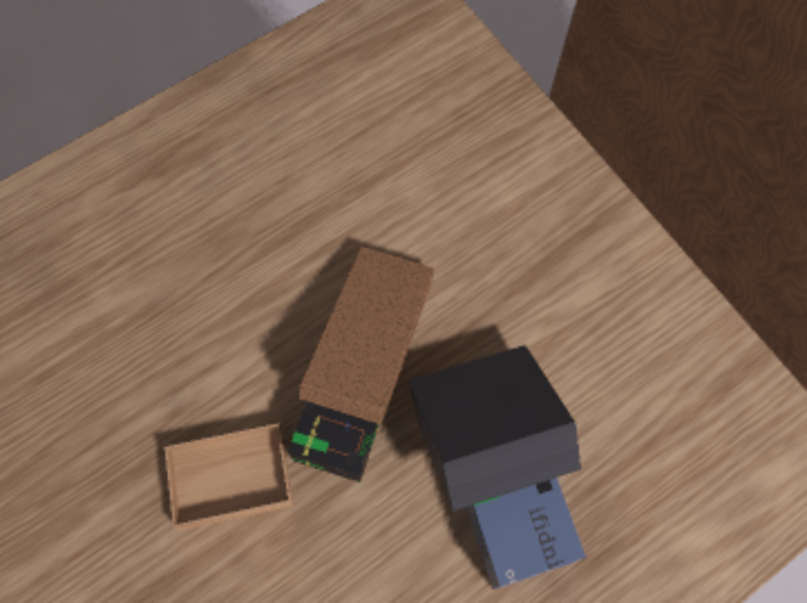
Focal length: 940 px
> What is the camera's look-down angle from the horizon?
71 degrees
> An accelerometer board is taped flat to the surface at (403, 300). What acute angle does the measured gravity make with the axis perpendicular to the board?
18 degrees
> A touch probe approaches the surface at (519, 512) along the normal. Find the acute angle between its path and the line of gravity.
0 degrees
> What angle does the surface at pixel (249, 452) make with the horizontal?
1 degree
